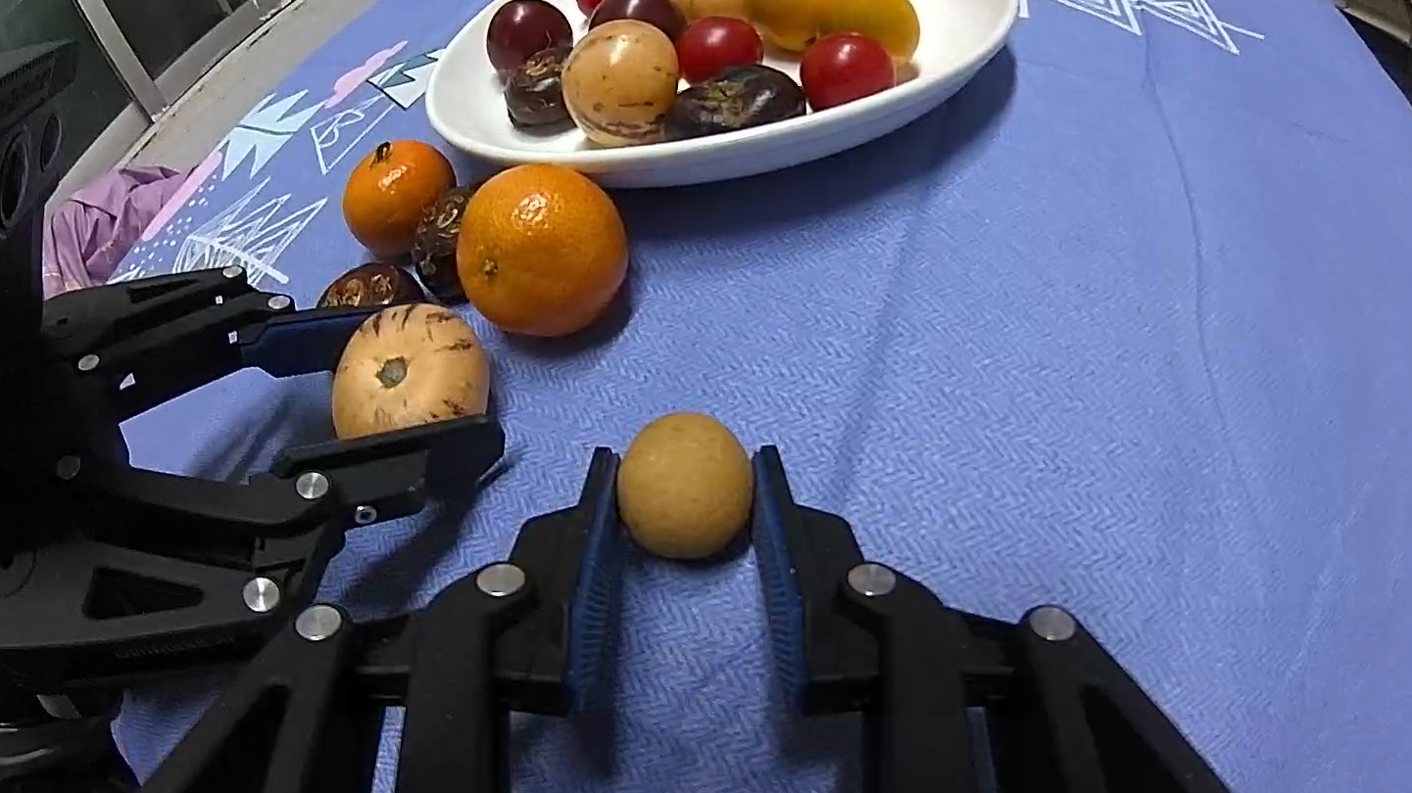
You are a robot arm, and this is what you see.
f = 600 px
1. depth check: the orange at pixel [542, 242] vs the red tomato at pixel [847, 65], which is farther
The red tomato, I'd say.
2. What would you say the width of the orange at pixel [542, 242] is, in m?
I'd put it at 0.045 meters.
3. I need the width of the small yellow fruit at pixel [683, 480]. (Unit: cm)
The small yellow fruit at pixel [683, 480]: about 2.6 centimeters.
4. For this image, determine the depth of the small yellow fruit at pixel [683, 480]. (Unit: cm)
I'd estimate 10.5 centimeters.
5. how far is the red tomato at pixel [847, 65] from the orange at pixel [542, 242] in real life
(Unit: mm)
Roughly 103 millimeters in a straight line.
